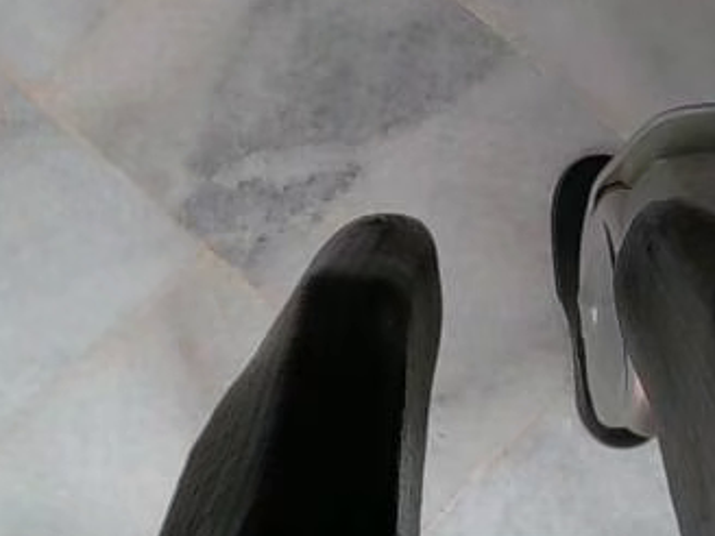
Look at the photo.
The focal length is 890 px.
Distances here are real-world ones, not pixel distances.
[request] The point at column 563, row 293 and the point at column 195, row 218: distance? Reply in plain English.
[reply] The actual distance between the point at column 563, row 293 and the point at column 195, row 218 is close to 27.6 centimetres.
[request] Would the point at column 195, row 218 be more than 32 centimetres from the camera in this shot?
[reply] Yep
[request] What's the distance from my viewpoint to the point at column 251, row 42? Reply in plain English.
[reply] The range from the camera to the point at column 251, row 42 is 64.8 centimetres.
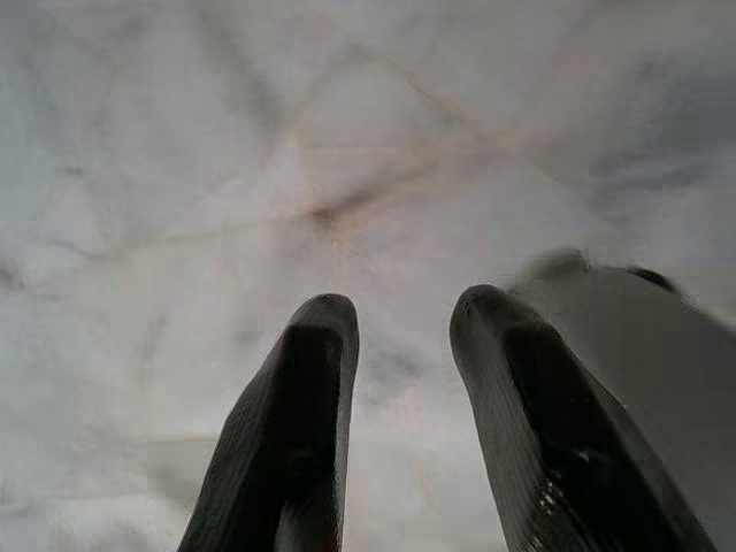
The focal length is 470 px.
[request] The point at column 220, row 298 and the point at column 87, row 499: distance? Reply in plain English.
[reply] The actual distance between the point at column 220, row 298 and the point at column 87, row 499 is close to 48.5 centimetres.
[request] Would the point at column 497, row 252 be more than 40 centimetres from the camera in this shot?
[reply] Yep
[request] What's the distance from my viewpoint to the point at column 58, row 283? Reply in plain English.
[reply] The range from the camera to the point at column 58, row 283 is 88.5 centimetres.
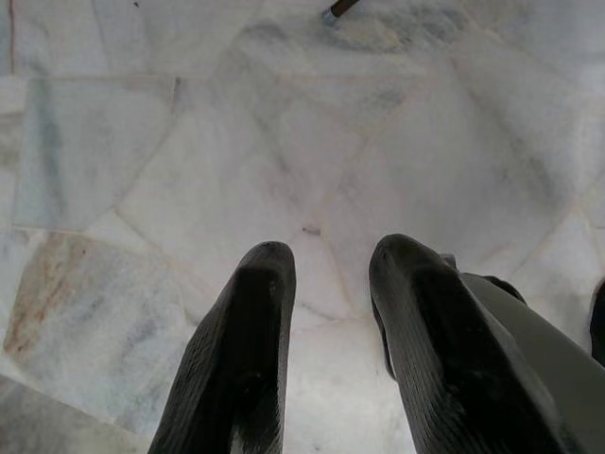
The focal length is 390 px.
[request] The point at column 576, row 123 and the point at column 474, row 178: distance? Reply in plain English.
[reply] The actual distance between the point at column 576, row 123 and the point at column 474, row 178 is close to 17.8 centimetres.
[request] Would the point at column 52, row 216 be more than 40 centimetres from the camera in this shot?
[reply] Yep
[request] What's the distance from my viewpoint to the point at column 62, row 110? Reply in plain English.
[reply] The range from the camera to the point at column 62, row 110 is 83.4 centimetres.
